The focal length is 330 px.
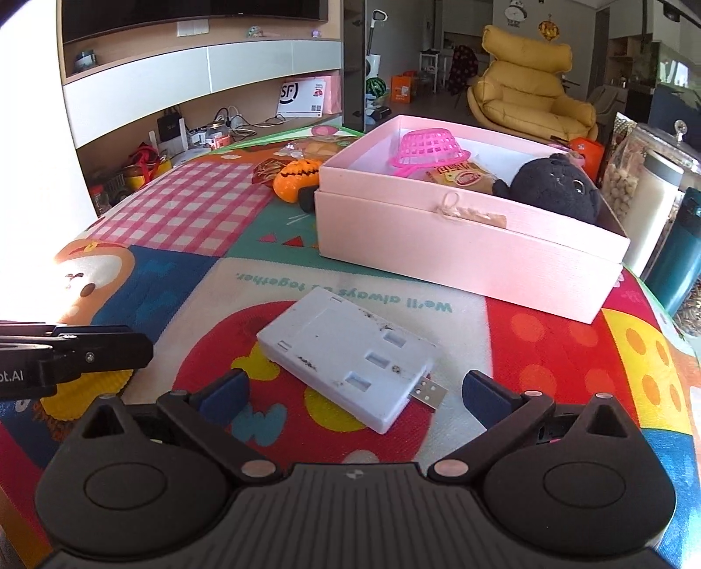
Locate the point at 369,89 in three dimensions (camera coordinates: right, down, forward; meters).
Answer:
(0.111, -1.592, 2.178)

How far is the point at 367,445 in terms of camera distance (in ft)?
0.423

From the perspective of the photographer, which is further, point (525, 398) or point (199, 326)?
point (199, 326)

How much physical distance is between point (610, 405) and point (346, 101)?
2324 millimetres

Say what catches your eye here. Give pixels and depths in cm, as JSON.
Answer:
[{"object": "pink toy strainer", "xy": [426, 151], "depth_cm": 27.2}, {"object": "white USB hub", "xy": [345, 357], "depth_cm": 13.0}, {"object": "snack packet", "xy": [460, 175], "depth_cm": 26.4}, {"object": "black plush toy", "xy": [555, 187], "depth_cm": 16.0}, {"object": "orange pumpkin toy", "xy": [295, 177], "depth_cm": 27.3}, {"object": "open pink box", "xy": [464, 253], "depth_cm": 18.4}]

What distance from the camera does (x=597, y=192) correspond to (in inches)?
6.13

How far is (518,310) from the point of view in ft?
0.622

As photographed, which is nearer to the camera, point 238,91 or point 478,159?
point 478,159

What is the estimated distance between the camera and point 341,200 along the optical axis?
0.636 ft

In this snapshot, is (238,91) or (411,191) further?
(238,91)

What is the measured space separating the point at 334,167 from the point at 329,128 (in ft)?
1.164

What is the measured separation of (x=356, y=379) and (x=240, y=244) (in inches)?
6.59

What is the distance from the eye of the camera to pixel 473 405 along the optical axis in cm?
11.6

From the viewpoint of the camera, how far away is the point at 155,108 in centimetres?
77.1

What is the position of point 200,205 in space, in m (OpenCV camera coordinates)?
(-0.157, -0.091, 0.297)

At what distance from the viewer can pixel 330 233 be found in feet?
0.695

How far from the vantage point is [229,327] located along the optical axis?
7.10 inches

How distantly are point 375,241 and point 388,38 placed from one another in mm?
3897
